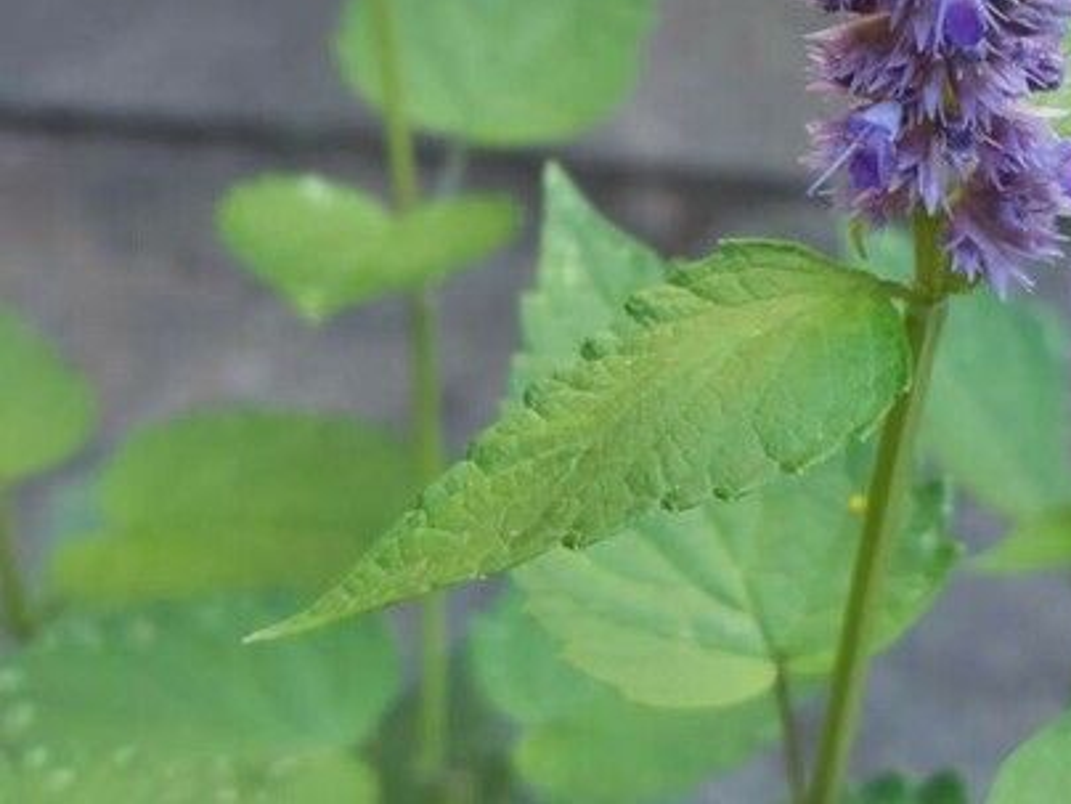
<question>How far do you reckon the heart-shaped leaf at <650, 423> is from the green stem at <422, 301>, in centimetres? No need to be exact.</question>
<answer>21 centimetres.</answer>
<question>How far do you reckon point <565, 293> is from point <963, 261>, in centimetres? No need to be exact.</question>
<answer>9 centimetres.</answer>
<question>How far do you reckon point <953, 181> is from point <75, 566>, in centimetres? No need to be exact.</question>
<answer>23 centimetres.</answer>
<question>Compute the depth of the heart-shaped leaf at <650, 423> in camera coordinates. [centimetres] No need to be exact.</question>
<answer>39 centimetres.</answer>
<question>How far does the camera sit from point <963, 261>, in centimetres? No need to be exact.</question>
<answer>41 centimetres.</answer>
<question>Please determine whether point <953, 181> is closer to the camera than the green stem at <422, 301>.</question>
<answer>Yes.</answer>
